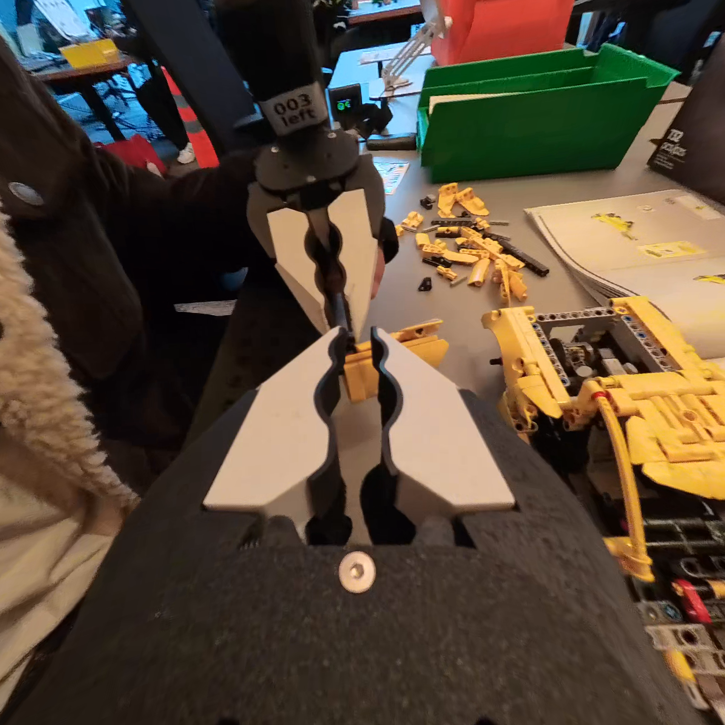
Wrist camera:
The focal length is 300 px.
<question>What distance separates the surface at (38, 101) from the camera? In inches, please.</question>
<answer>8.6 inches.</answer>
<question>Range to the surface at (241, 411)? In inches, please.</question>
<answer>3.4 inches.</answer>
<question>Which one is farther, camera-wise: the surface at (531, 677) or the surface at (118, 500)?</question>
<answer>The surface at (118, 500).</answer>
<question>Distance of the surface at (158, 372) from the lens? In inches, please.</question>
<answer>10.9 inches.</answer>
<question>how far away is the surface at (364, 118) from the camera in this shot
In inches, please.</question>
<answer>26.7 inches.</answer>
<question>How far back from the lens is the surface at (437, 26)? In inches, please.</question>
<answer>28.1 inches.</answer>
